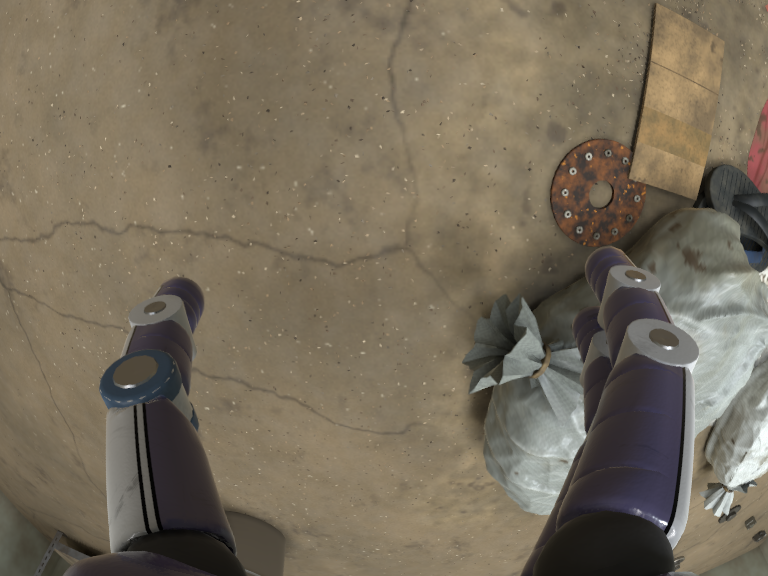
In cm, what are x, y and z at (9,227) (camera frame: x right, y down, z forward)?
(-65.5, -10.6, 46.0)

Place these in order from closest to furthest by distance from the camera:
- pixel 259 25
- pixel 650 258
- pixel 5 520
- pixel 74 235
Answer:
pixel 259 25 → pixel 650 258 → pixel 74 235 → pixel 5 520

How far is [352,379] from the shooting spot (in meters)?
0.557

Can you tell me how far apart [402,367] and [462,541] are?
0.568 m

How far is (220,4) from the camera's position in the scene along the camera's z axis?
1.096 ft

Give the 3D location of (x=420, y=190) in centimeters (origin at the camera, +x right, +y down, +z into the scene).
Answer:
(4.1, -10.9, 43.1)

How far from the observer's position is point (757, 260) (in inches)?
15.69

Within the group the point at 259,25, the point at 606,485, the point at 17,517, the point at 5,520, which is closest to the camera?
the point at 606,485

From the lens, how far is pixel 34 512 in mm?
1071

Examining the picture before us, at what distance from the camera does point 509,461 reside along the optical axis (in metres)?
0.445

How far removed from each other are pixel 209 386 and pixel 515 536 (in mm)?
767

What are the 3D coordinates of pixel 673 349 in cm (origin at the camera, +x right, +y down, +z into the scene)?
(5.8, 1.2, 6.4)

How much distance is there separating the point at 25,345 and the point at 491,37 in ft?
3.214

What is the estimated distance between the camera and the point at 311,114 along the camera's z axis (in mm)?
395

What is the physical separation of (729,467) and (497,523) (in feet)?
1.760

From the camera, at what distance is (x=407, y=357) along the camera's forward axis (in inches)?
21.08

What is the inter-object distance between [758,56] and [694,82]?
16.1 cm

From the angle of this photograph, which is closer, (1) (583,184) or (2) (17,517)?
(1) (583,184)

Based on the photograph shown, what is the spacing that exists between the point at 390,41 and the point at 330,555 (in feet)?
3.515

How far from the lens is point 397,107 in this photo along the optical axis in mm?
390

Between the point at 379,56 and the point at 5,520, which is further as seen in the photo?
the point at 5,520

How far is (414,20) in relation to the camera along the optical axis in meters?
0.345

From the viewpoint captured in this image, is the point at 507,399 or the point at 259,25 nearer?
the point at 259,25
